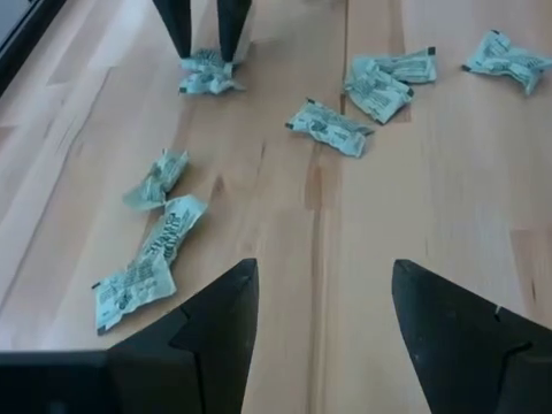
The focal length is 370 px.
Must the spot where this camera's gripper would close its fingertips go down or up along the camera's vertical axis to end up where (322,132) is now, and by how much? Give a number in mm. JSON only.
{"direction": "up", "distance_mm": 69}

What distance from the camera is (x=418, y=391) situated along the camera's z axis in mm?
161

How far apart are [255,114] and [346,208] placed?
109 mm

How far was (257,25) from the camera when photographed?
340 mm

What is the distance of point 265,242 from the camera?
0.22m

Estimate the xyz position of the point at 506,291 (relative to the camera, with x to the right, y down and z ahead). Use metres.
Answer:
(0.110, 0.040, 0.171)

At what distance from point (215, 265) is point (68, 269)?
10.6cm

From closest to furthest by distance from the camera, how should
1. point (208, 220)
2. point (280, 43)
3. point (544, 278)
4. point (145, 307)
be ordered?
point (544, 278) < point (145, 307) < point (208, 220) < point (280, 43)

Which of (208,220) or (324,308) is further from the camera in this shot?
(208,220)

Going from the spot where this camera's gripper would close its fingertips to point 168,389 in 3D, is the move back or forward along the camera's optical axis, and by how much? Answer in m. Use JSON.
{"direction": "back", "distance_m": 0.060}

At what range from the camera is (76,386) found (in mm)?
36

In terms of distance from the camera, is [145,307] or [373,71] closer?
[145,307]

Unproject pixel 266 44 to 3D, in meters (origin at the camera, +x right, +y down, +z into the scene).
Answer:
(-0.008, -0.140, 0.322)

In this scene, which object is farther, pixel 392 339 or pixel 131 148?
pixel 131 148

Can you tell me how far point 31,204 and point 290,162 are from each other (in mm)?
207

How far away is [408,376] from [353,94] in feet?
0.59

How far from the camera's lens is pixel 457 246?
189mm

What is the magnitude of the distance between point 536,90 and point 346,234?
5.97 inches

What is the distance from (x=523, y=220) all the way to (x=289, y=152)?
14.3cm

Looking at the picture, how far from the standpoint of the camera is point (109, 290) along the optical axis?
0.22 meters

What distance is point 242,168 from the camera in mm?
257

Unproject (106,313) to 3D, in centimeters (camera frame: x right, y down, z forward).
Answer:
(-9.8, 6.2, 21.9)

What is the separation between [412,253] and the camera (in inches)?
7.61

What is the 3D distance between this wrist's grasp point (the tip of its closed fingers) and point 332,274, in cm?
9.4

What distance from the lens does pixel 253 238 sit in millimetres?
225

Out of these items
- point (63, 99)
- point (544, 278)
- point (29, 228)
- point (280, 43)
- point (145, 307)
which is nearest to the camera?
point (544, 278)

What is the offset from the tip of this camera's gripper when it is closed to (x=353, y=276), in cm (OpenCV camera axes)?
(2.6, 1.7, 8.7)
